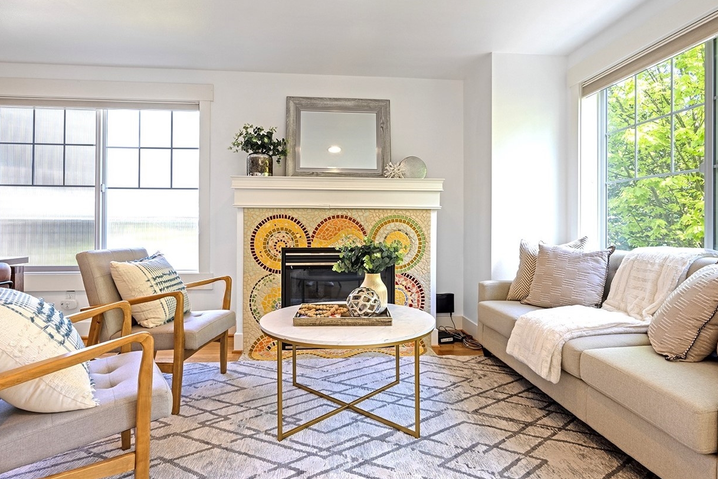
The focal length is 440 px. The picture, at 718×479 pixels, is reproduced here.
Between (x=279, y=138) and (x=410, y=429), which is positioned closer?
(x=410, y=429)

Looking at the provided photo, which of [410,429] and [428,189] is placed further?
[428,189]

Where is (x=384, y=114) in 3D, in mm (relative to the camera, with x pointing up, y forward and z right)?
(1173, 4060, 235)

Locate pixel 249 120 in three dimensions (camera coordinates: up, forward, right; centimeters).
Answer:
(110, 396, -101)

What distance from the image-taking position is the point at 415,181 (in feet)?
12.1

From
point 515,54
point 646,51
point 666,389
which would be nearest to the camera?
point 666,389

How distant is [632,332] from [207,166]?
11.2ft

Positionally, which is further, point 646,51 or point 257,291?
point 257,291

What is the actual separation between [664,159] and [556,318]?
1.37m

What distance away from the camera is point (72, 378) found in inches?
54.5

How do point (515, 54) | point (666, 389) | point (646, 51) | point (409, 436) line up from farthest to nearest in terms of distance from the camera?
point (515, 54) → point (646, 51) → point (409, 436) → point (666, 389)

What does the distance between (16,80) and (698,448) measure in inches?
197

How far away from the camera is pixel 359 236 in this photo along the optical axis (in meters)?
3.74

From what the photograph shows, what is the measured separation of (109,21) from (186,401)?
2515 mm

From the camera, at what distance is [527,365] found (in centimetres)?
246

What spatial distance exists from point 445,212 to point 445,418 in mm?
2316

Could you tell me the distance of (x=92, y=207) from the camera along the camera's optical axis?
3904 mm

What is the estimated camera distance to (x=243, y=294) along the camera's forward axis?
11.6ft

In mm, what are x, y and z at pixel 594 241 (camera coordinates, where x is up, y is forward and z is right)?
(-11, 3486, 1843)

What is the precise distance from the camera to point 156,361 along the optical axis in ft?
8.85

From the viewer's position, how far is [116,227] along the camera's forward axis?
3952 mm

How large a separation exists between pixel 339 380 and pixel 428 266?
54.5 inches

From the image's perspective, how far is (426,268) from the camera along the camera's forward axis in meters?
3.79
